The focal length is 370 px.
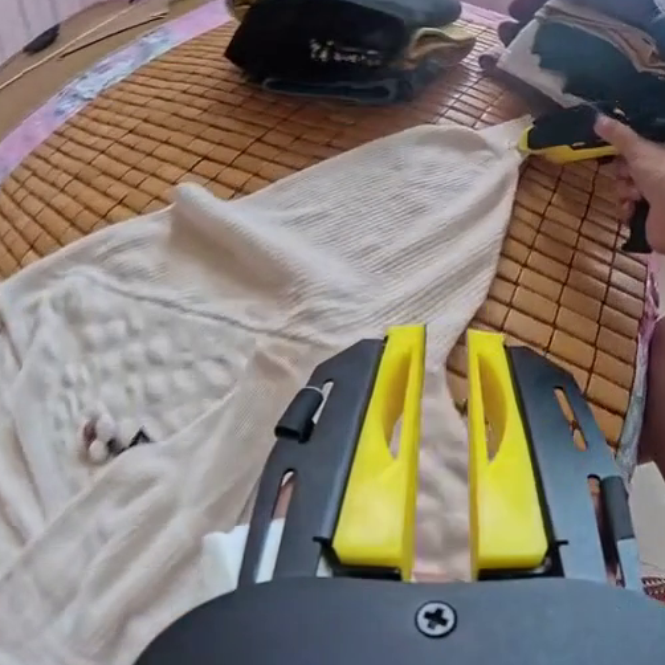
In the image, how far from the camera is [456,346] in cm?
24.9

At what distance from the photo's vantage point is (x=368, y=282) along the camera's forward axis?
0.883 ft

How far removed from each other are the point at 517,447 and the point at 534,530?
0.067 feet

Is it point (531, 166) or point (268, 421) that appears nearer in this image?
point (268, 421)

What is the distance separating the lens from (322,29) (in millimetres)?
327

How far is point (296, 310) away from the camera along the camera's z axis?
10.26 inches

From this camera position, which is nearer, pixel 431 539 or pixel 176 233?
pixel 431 539

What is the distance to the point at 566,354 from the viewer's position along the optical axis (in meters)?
0.238

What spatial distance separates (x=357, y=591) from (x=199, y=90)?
59.0 centimetres

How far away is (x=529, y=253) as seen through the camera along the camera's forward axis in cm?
28.1

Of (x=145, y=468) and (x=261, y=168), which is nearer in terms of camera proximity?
(x=145, y=468)

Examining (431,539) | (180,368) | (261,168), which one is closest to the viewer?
(431,539)

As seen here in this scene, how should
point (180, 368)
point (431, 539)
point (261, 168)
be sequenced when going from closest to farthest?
point (431, 539) < point (180, 368) < point (261, 168)

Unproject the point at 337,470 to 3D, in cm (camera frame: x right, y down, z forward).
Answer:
(0.0, 2.9, 7.6)

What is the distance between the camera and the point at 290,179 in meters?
0.335

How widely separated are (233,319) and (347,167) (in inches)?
7.12

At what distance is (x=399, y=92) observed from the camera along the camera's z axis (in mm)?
384

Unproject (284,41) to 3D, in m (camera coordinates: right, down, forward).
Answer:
(-0.079, -0.323, 0.357)

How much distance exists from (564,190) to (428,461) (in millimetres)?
305

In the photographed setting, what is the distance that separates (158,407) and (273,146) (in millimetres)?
276

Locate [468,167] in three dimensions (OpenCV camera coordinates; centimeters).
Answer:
(12.3, -16.2, 32.3)

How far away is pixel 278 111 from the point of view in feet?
1.329

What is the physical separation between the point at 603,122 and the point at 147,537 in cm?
45.1
